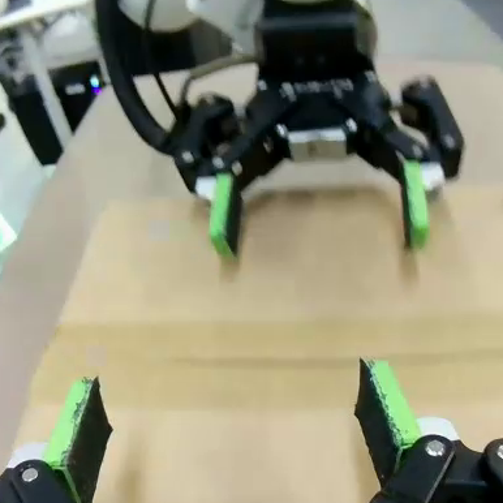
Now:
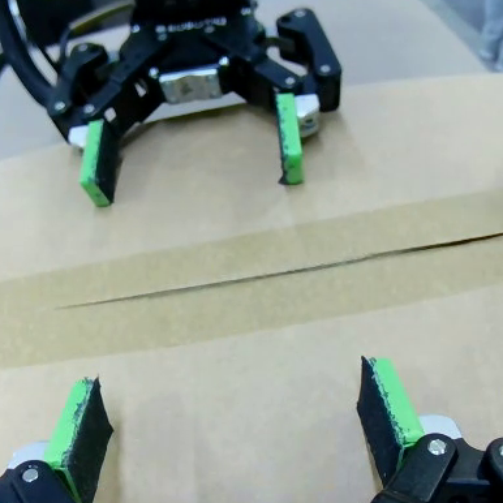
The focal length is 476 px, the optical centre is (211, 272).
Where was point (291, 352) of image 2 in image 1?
hidden
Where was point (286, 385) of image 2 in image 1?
hidden
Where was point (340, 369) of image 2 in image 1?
hidden
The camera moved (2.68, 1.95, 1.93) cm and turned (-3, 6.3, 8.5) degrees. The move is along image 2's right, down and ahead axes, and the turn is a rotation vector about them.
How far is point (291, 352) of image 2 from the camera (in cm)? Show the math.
Match in image 1: hidden, so can't triangulate
Depth by eye ≈ 15.4 cm
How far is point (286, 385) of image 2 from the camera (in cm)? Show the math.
Match in image 1: hidden, so can't triangulate
Depth by eye ≈ 14.7 cm
